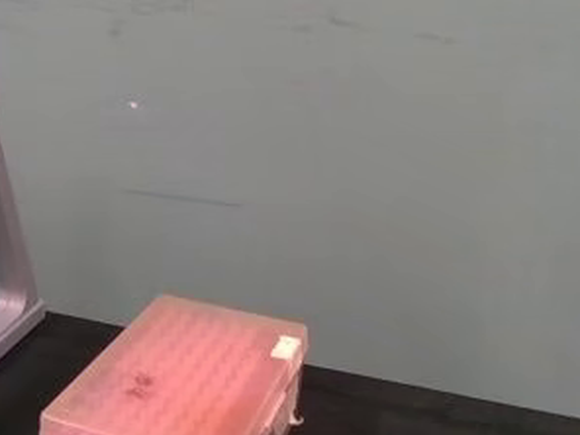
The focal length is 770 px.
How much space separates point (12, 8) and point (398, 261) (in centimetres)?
42.8

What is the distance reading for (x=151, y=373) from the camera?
0.339 m

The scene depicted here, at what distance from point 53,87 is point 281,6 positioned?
0.236 meters

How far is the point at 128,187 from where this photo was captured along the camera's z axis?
2.455 feet

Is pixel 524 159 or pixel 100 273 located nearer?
pixel 524 159

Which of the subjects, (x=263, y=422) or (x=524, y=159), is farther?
(x=524, y=159)

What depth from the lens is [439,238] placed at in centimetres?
69.4

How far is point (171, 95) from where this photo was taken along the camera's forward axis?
2.302ft

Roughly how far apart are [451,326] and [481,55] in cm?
24.8

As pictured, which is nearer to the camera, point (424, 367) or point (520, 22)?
point (520, 22)

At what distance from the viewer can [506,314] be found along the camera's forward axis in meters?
0.707

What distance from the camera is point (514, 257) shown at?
68.5 centimetres

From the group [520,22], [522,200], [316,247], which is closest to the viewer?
[520,22]

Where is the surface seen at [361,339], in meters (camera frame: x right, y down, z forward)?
(0.068, 0.118, 0.753)

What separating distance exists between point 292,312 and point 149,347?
1.340ft

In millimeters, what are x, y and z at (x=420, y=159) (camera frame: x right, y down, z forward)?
(111, -50, 672)

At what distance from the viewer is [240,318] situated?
38.8 cm

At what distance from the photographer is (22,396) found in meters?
0.398

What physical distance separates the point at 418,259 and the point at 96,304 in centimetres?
34.1

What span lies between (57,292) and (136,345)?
0.491m

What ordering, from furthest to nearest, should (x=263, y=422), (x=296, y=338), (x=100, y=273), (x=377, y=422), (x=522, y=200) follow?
(x=100, y=273) → (x=522, y=200) → (x=377, y=422) → (x=296, y=338) → (x=263, y=422)

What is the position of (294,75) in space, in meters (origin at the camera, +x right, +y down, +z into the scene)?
(0.004, -0.123, 0.671)

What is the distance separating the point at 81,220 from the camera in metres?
0.774
